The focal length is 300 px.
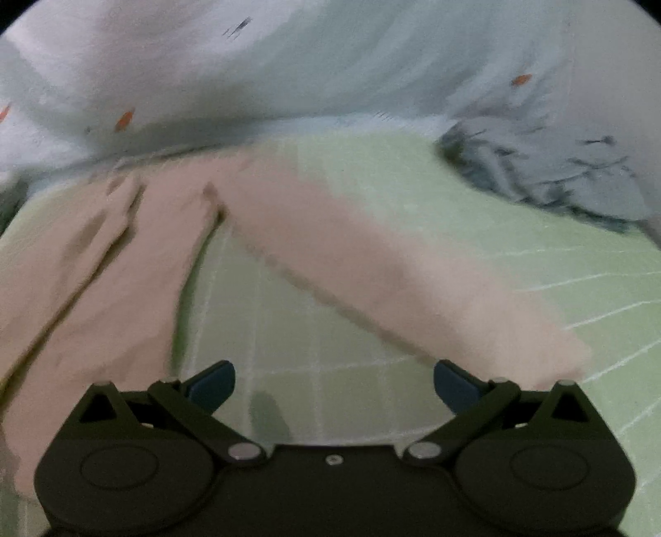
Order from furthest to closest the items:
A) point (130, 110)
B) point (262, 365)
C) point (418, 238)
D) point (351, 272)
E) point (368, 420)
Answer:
point (130, 110) > point (418, 238) > point (351, 272) > point (262, 365) > point (368, 420)

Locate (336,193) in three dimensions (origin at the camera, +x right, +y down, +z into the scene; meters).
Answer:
(0.000, -0.109, 0.347)

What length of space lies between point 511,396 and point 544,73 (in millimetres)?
772

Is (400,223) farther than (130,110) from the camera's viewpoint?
No

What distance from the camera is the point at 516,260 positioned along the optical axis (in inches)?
9.79

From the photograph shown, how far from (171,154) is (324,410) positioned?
0.587 meters

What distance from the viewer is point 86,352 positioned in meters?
0.176

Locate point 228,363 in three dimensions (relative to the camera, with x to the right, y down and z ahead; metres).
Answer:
(-0.044, 0.031, 0.118)

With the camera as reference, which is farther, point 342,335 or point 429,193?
point 429,193

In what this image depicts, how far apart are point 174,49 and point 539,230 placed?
2.063ft

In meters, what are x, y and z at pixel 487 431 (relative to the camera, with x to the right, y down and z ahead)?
(0.037, 0.035, 0.063)

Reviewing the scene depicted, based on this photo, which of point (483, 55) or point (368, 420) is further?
point (483, 55)

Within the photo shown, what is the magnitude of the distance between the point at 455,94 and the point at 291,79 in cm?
34.1

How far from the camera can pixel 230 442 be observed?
56 millimetres

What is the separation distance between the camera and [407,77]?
483 millimetres

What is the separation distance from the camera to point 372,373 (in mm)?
173

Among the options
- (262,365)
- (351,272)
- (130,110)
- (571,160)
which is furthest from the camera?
(130,110)

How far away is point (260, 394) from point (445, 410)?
4.09 inches

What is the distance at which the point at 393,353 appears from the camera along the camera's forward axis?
18.3cm

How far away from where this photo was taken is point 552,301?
0.209 m

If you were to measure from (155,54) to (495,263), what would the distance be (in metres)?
0.622

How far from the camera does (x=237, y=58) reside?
0.398 meters

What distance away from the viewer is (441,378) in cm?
11.6
